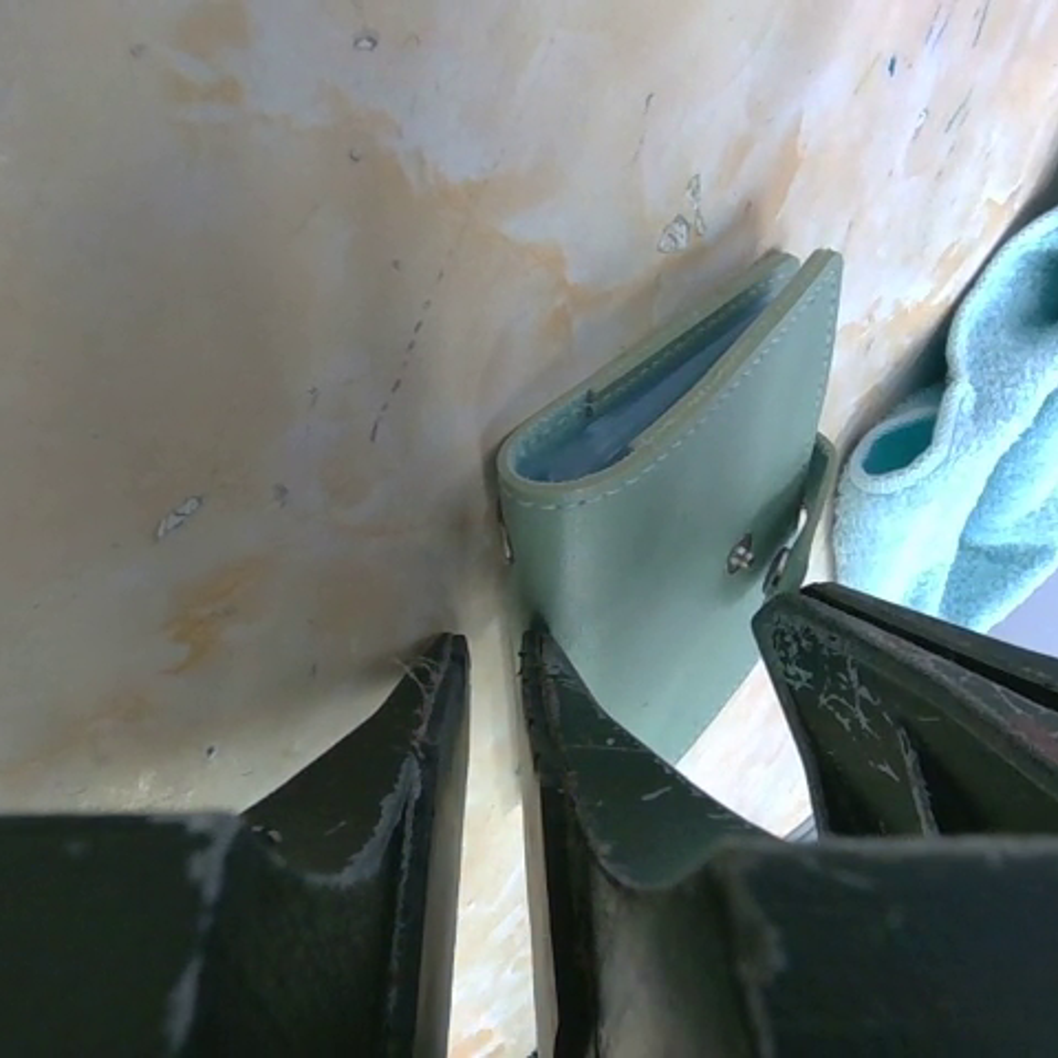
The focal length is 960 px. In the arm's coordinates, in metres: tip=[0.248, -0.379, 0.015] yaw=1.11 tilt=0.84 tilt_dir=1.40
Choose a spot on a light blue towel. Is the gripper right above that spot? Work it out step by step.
Light blue towel: at (955, 452)
Going straight down, the gripper lands at: (461, 635)
Gap right in the picture ≈ 0.159 m
Gap up in the picture ≈ -0.030 m, ignoring height (the point only appears above the landing spot because of the viewpoint)
Picture right, in the arm's axes = (cos(yaw), sin(yaw)) = (cos(1.11), sin(1.11)) = (0.445, 0.896)
Picture up, in the arm's axes = (-sin(yaw), cos(yaw)) = (-0.896, 0.445)
Move = gap right * picture right + gap up * picture up = 0.159 * (0.445, 0.896) + (-0.030) * (-0.896, 0.445) = (0.098, 0.129) m
New position = tip + move = (0.248, -0.379) + (0.098, 0.129) = (0.346, -0.250) m
Length of the move = sqrt(0.098^2 + 0.129^2) = 0.162 m
Lined up (within 0.02 m)? 0.162 >= 0.02, so no
